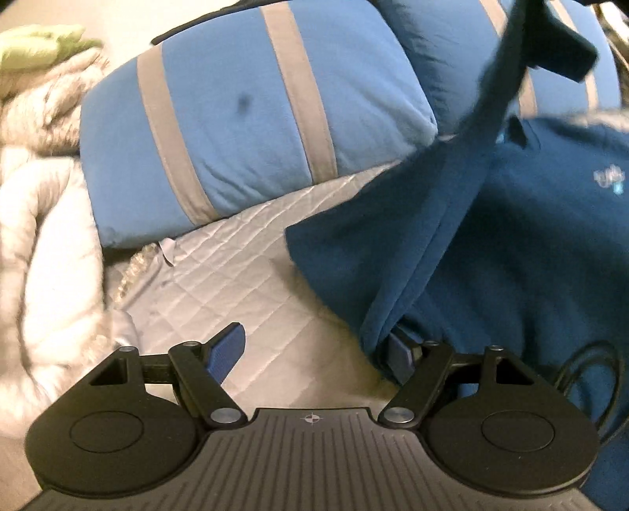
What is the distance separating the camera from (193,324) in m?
0.287

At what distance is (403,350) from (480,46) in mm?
492

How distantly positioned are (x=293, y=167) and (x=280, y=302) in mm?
218

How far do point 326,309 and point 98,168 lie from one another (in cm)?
40.5

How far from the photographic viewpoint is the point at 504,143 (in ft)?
1.081

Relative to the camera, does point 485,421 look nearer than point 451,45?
Yes

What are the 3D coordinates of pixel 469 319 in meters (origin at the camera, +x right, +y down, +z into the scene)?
(0.092, 0.033, 0.151)

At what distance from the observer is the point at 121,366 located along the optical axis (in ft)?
0.258

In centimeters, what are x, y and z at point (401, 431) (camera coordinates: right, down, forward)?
(2.0, 3.7, 5.5)

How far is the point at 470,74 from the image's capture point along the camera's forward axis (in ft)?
1.108

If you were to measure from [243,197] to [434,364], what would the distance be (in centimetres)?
38.7

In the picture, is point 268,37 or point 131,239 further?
point 131,239

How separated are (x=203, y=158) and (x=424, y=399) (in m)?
0.398

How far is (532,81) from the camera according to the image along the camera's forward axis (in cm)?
31.9

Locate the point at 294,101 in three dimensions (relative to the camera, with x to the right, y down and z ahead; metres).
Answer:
(-0.025, -0.220, 0.354)

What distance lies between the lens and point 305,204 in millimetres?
405

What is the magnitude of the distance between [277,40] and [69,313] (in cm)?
46.6

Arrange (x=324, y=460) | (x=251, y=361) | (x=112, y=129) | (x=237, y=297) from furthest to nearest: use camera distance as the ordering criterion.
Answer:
(x=112, y=129) > (x=237, y=297) > (x=251, y=361) > (x=324, y=460)

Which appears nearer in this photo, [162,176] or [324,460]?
[324,460]

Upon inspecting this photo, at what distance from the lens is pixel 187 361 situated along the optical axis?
8.6cm

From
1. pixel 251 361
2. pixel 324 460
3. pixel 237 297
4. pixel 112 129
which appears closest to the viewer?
pixel 324 460

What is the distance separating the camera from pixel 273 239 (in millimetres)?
364

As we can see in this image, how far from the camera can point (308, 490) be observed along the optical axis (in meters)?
0.040
